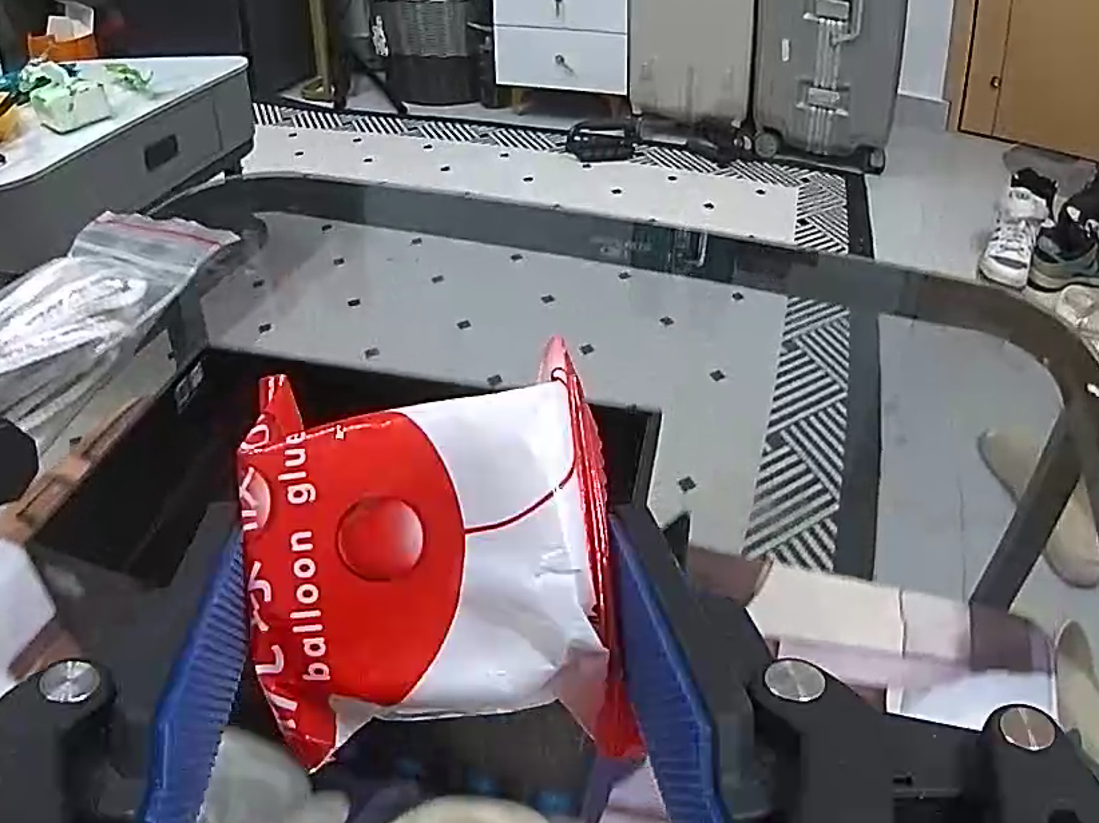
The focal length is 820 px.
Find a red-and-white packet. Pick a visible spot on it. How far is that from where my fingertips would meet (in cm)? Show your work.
Where the fingertips would meet: at (437, 551), depth ≈ 12.9 cm
Red-and-white packet: at (431, 553), depth ≈ 10.9 cm
Ahead = object depth - fingertip depth = 10.9 - 12.9 = -2.0 cm
Right of the fingertips ≈ -0.1 cm
Down from the fingertips ≈ -0.5 cm
Total distance = √(ahead² + right² + down²) = √((-2.0)² + (-0.1)² + (-0.5)²) = 2.1 cm
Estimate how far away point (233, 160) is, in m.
1.413
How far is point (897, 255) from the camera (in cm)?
140.1
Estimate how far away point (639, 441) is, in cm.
26.0
